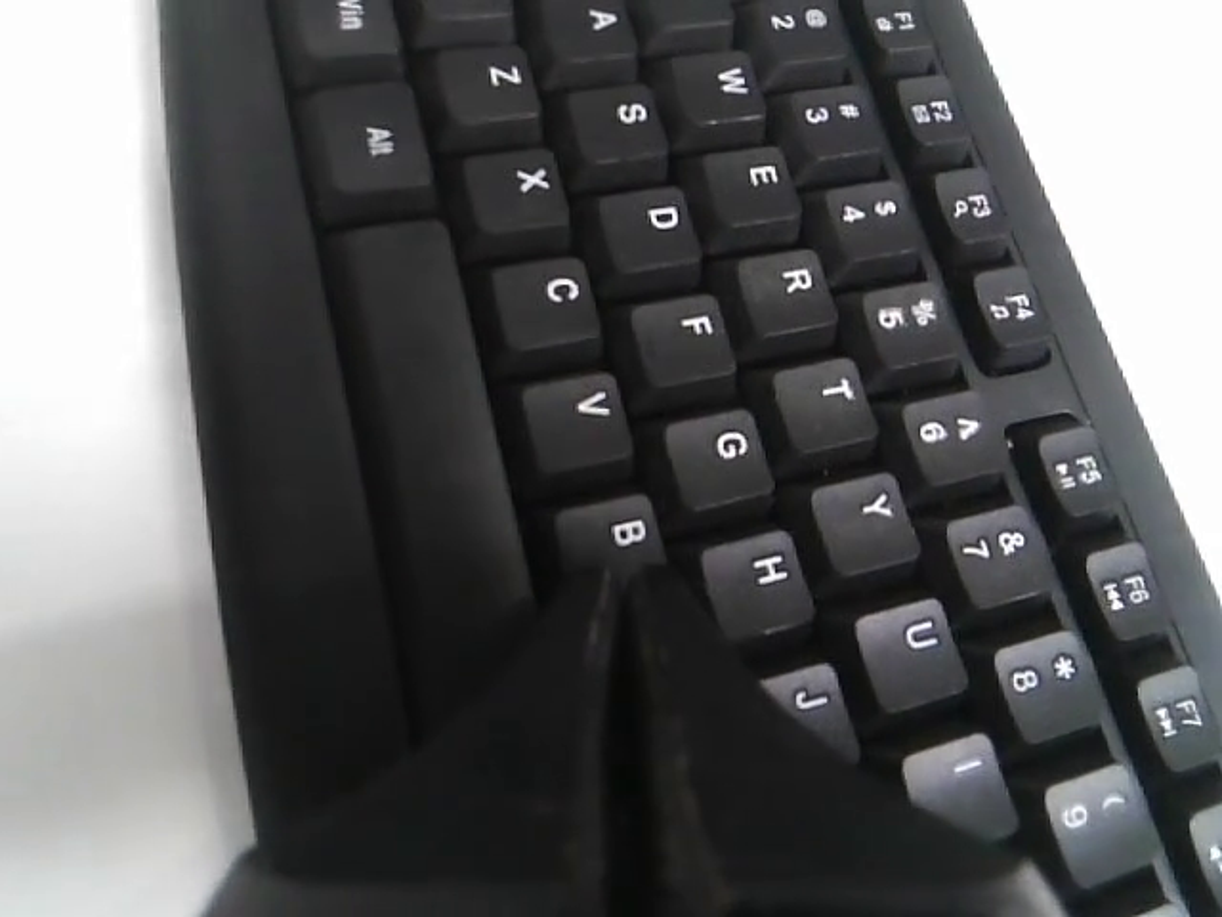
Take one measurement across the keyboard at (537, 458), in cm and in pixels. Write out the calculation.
Real size ≈ 15.0 cm
Edge pixels: (203, 458), (1156, 458)
Size in pixels = 1156 - 203 = 953 px
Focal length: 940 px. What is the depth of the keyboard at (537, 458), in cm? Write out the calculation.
Distance from the camera = focal length × real size / size in pixels = 940 × 15.0 / 953 = 14.8 cm
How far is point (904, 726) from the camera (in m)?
0.133
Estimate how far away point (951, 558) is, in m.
0.141
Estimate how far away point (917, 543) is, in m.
0.141
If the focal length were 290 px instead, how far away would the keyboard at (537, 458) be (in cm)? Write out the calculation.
Distance from the camera = focal length × real size / size in pixels = 290 × 15.0 / 953 = 4.6 cm
